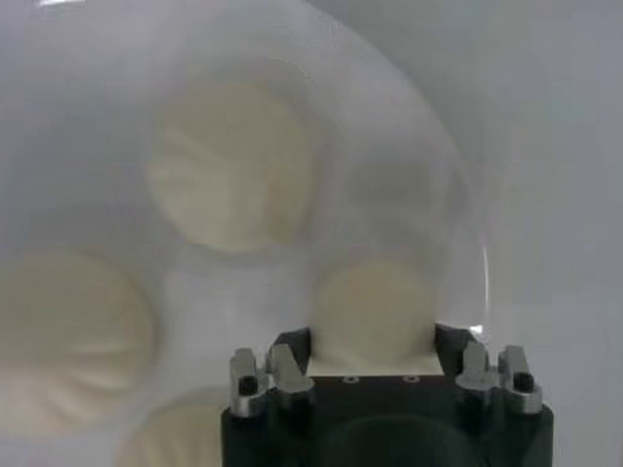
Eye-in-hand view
Operator: what depth is point (552, 31) at
Give it in inches.
Robot: ~9.7 in
Operator: How far off is point (608, 165) from whoever took this picture? Give it in inches.
Robot: ~10.3 in
Operator: From this vantage point, how far off is point (618, 119)? Give it in inches.
Robot: ~10.3 in
Operator: I'd like to know the distance between point (552, 31) and point (259, 152). Give it in inches.
Robot: ~7.7 in
Operator: I'm wondering how far point (608, 165) is from point (560, 147). Give it in inches.
Robot: ~1.7 in
